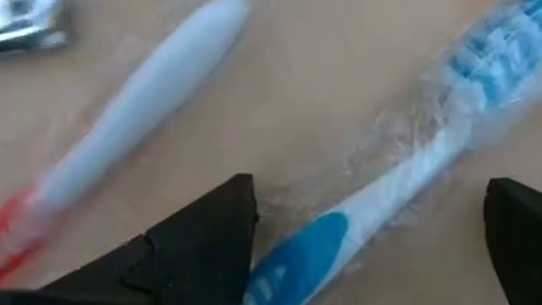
Looking at the image, is the toothbrush @ [180, 64] situated on the gripper's left or right?
left
Find the gripper-frame vertical offset from the pointing axis to the toothbrush @ [180, 64]. Give it in millimetres. Use signs: + is up.
+30
